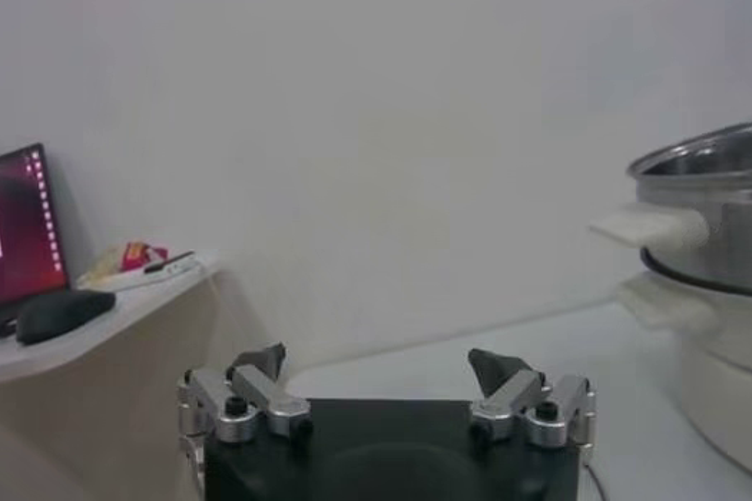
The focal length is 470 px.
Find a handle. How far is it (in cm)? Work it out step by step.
Position in the image: (659, 226)
Edges: (596, 220), (708, 233)
Size in pixels = √((708 - 596)² + (233 - 220)²) = 113 px
Actual size ≈ 7.8 cm
Depth = focal length · actual size / size in pixels = 470 · 7.8 / 113 = 32.4 cm
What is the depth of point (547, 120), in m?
0.620
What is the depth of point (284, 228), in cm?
69.9
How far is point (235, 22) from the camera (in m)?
0.644
